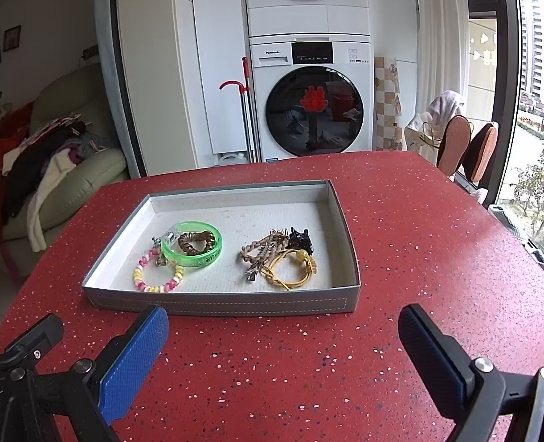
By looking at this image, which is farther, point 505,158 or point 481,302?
point 505,158

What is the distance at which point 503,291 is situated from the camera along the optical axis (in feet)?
0.71

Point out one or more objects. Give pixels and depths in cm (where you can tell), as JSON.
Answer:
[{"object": "pink-and-yellow bead bracelet", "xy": [156, 279]}, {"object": "yellow cord bracelet", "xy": [292, 270]}, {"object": "black clip", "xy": [301, 239], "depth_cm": 30.4}, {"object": "shallow grey tray", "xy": [218, 304], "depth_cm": 23.2}, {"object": "brown bead bracelet", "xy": [198, 242]}, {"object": "red speckled table", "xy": [290, 393], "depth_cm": 17.8}]

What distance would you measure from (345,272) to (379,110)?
1316mm

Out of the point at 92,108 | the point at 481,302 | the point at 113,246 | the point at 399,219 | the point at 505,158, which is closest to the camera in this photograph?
the point at 481,302

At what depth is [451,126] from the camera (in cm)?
75.4

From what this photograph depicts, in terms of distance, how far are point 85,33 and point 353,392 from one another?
8.101 feet

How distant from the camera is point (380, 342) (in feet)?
0.67

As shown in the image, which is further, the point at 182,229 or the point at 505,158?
the point at 505,158

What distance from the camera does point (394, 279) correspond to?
10.36 inches

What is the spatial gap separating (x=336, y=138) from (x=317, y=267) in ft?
3.88

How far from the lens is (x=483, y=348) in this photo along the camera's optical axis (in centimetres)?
17.2

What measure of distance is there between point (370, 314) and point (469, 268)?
145 mm

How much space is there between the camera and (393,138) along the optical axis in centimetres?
136.4

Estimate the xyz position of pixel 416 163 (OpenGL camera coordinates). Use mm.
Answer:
(300, 123, -508)

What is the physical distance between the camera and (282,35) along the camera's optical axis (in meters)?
1.07

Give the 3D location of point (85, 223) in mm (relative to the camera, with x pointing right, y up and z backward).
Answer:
(-355, -3, -434)

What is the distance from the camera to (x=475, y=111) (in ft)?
3.65
